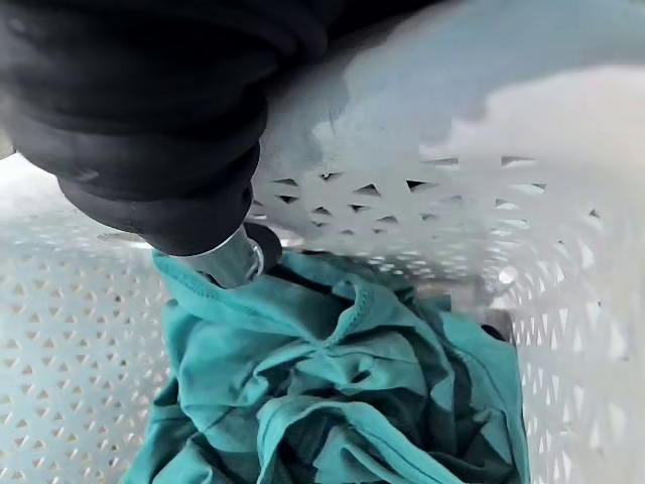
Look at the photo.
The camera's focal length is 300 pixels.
The segment joining the spot at [376, 199] and the basket wall @ [454, 171] has a length of 1 inch.
The depth at the basket wall @ [454, 171] is 3 inches.
The segment joining the spot at [633, 385] and the spot at [47, 182] has a length of 7 inches.
The Euclidean distance from the spot at [81, 278] to the spot at [432, 249] measures 8 inches.
Measured from the camera, the spot at [432, 249] is 5 inches away.
The distance of the spot at [241, 256] from the spot at [550, 205] is about 3 inches.
In terms of distance to the camera, between the spot at [633, 385] and the spot at [81, 278] the larger belongs to the spot at [81, 278].
